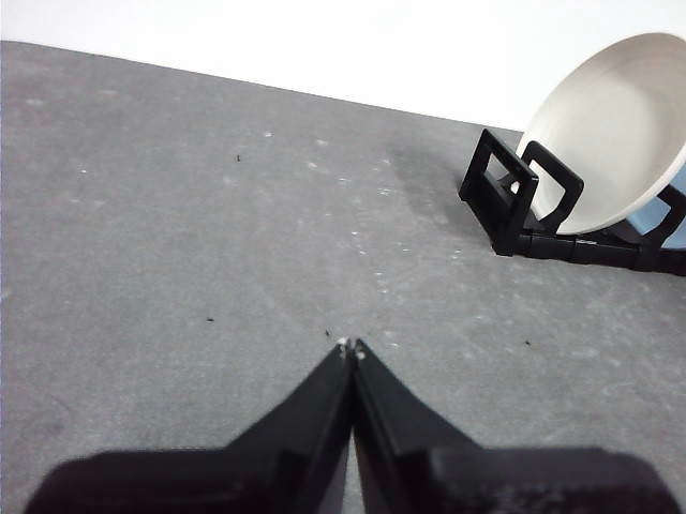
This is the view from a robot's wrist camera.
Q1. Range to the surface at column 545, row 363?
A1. 33.3 centimetres.

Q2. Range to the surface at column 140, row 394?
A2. 24.4 centimetres.

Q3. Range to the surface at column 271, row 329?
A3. 30.2 centimetres.

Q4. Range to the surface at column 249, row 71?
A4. 70.7 centimetres.

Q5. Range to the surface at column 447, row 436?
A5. 8.2 centimetres.

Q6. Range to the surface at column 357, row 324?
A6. 32.3 centimetres.

